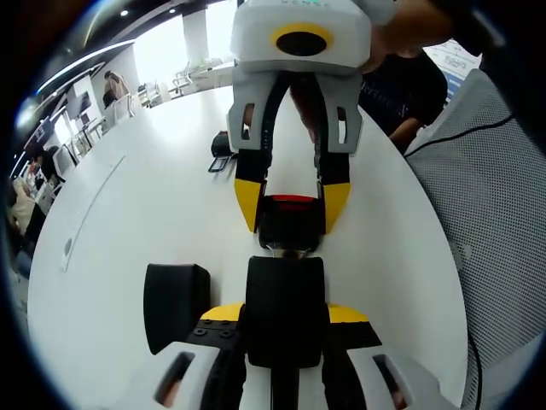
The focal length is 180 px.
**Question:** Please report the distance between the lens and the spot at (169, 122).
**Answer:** About 33.4 centimetres from the camera.

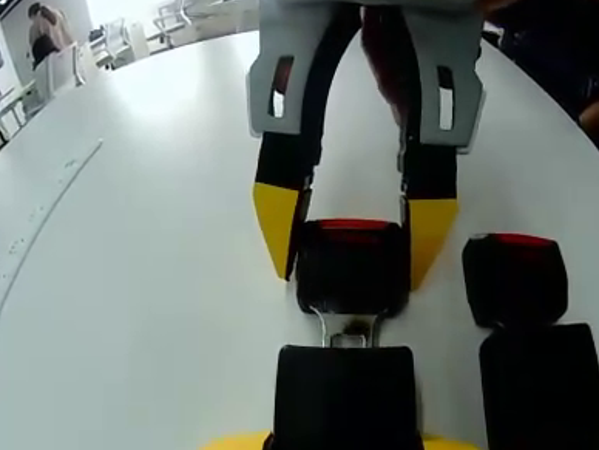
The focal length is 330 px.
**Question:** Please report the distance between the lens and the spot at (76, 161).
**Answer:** About 32.4 centimetres from the camera.

